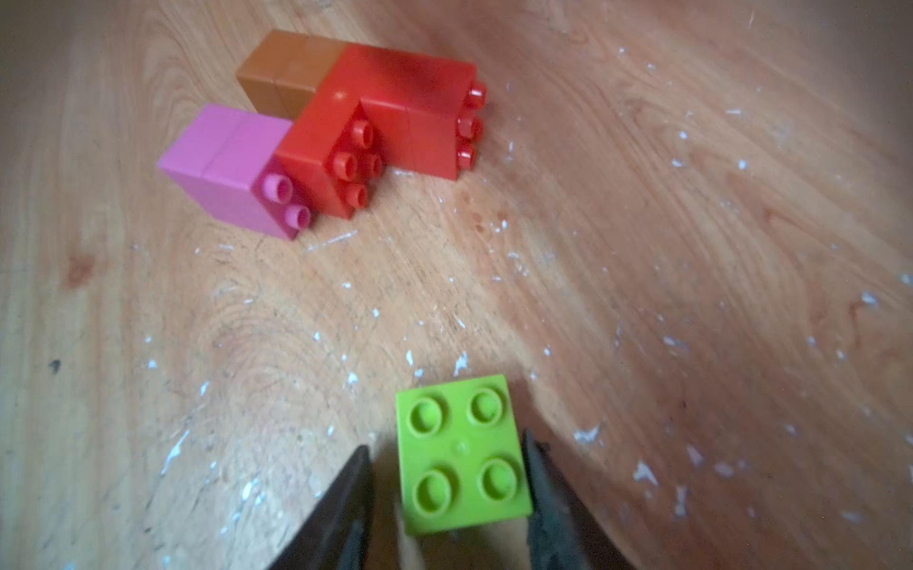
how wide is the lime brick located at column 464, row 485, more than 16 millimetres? Yep.
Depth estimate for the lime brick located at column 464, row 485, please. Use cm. 8.2 centimetres.
